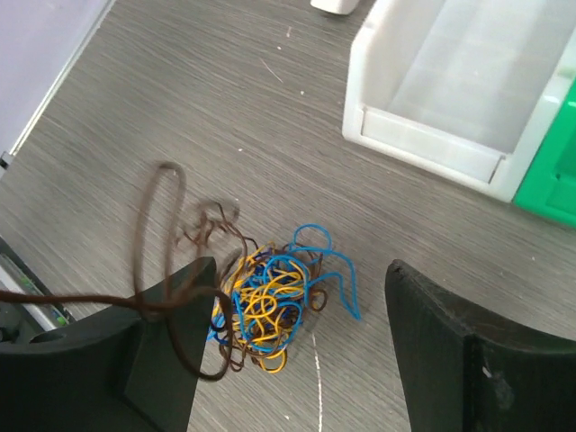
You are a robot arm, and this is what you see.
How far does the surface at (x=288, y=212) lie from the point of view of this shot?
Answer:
It's roughly 12 in from the lens.
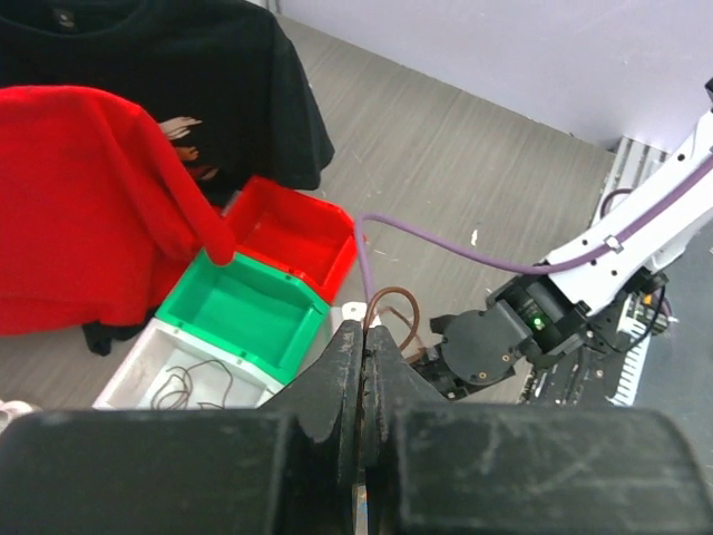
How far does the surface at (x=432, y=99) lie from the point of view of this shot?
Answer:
It's roughly 34 in from the lens.
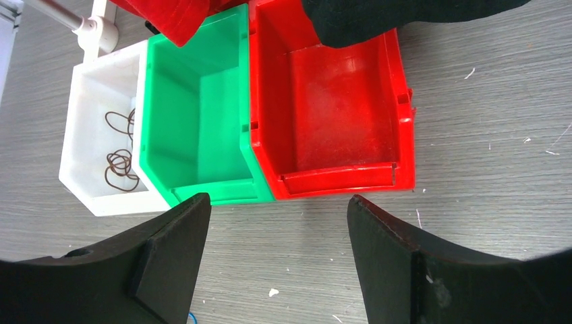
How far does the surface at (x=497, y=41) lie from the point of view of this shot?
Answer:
It's roughly 10 in from the lens.
